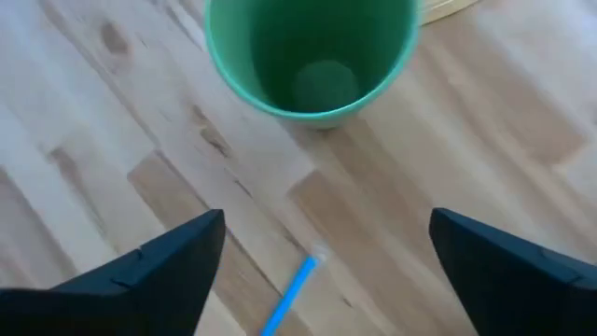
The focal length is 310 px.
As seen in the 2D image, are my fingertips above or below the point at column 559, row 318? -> Above
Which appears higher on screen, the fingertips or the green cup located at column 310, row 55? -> The green cup located at column 310, row 55
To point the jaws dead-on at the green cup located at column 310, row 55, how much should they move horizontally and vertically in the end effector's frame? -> 0.006 m left, 0.056 m up
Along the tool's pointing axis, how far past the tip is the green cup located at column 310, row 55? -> Approximately 0.138 m
